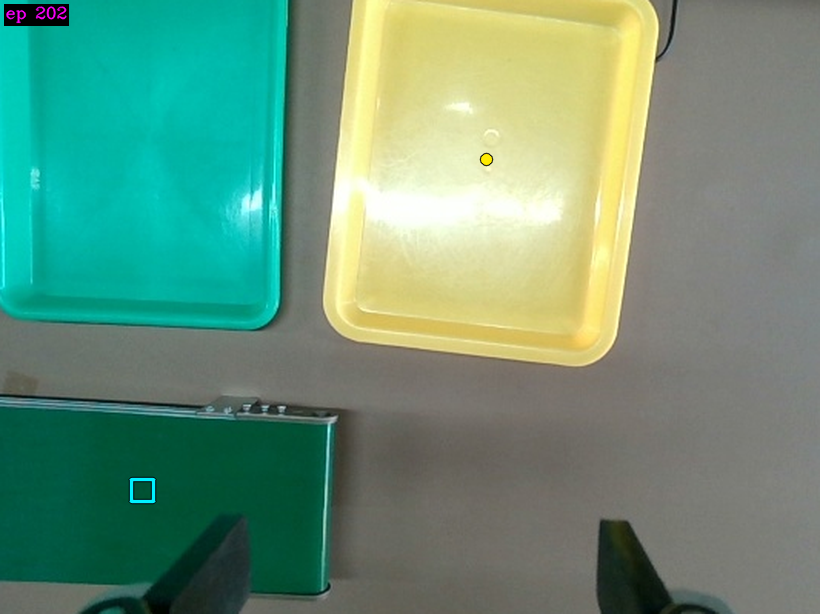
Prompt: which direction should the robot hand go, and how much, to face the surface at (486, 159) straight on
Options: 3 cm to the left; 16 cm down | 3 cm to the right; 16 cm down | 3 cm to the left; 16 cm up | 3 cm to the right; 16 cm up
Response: 3 cm to the right; 16 cm up

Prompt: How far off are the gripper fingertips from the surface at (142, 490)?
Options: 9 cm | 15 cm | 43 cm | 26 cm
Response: 43 cm

